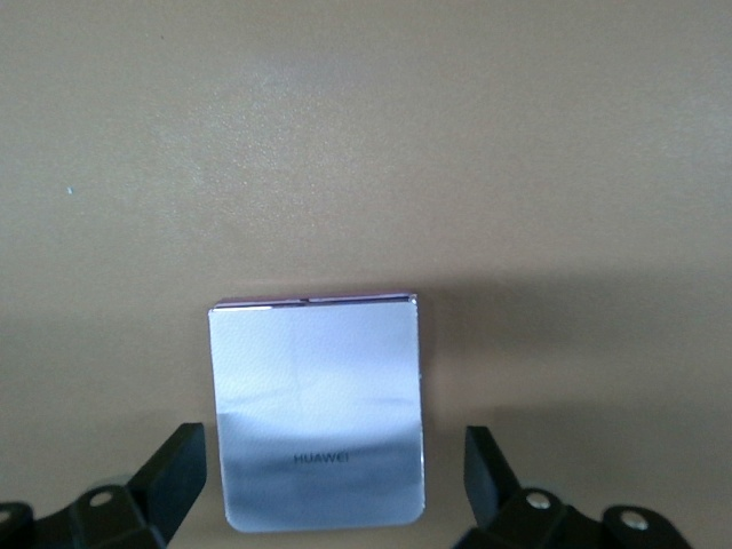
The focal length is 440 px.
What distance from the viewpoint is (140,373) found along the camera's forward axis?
0.579 feet

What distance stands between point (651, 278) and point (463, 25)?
0.12 metres

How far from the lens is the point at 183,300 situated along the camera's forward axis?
0.17 m

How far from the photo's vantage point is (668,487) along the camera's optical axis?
17.1 cm

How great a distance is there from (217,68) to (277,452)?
5.71 inches

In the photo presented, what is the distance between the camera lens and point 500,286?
16.8 cm

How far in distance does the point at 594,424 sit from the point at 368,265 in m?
0.11

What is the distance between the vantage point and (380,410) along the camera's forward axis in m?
0.16

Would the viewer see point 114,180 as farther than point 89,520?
Yes

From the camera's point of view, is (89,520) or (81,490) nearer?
(89,520)

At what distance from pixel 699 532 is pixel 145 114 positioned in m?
0.27

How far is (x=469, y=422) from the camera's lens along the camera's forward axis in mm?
173

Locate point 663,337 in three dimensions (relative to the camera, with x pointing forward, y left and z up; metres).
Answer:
(0.167, -0.112, -0.023)

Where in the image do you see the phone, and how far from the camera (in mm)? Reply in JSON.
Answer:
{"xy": [317, 412], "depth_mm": 159}

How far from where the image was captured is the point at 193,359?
0.17 m

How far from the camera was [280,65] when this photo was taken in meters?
0.17

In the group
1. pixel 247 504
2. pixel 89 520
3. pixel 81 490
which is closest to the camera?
pixel 89 520

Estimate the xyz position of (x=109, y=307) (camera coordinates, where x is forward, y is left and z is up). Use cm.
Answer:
(17.5, 10.3, -1.2)
